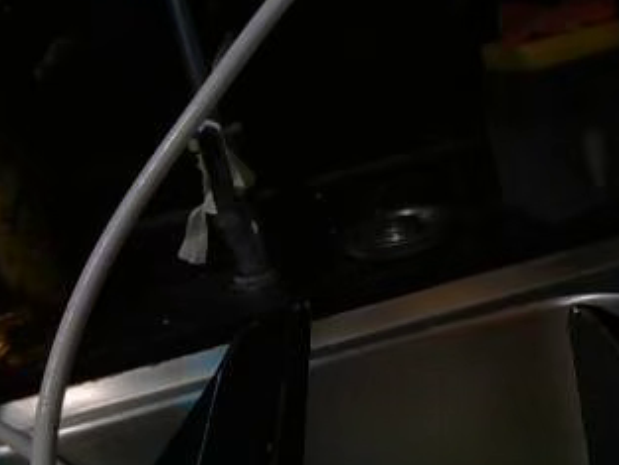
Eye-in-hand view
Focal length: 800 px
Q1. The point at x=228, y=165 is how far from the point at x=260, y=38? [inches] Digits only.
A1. 4.2

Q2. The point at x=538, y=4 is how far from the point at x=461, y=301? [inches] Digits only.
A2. 8.4

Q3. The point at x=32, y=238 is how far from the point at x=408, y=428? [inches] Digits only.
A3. 10.1

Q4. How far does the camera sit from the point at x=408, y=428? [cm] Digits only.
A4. 48.6

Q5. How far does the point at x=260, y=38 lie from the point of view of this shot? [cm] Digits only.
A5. 38.8

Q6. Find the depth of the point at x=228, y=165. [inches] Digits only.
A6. 18.8

